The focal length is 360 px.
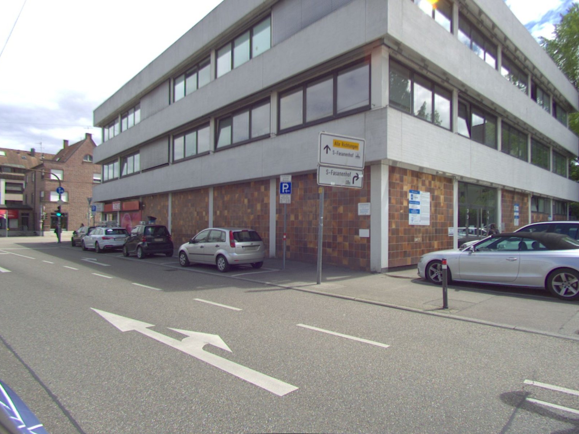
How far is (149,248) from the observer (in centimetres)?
1666

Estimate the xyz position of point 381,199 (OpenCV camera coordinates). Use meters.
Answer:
(2.92, -0.54, 11.37)

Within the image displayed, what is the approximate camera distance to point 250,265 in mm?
12622

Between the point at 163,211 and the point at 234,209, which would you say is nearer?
the point at 234,209

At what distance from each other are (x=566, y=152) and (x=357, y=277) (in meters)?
27.0

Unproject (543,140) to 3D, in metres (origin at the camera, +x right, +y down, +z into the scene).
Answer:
(16.59, -4.89, 23.44)

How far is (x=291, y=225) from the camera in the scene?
14457mm

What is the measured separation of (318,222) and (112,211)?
934 inches

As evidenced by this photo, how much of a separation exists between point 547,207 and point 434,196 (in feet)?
53.0

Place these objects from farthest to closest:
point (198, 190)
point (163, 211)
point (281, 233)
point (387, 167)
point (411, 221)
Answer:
point (163, 211) > point (198, 190) > point (281, 233) > point (411, 221) > point (387, 167)

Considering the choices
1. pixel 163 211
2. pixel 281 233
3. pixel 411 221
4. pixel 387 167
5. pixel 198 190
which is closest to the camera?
pixel 387 167

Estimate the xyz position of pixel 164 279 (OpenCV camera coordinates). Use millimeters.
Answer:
(-3658, 1791, 10637)

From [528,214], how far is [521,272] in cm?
1671

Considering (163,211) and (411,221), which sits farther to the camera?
(163,211)

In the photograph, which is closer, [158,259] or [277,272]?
[277,272]

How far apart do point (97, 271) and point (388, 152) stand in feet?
34.9

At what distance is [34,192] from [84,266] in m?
48.3

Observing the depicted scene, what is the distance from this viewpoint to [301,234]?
14.0 m

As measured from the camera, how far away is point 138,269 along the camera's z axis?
13.5m

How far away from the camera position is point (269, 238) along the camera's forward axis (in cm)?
1549

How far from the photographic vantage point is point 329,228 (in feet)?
43.1

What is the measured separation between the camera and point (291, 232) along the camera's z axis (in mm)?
14458

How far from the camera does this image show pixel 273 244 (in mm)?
15328
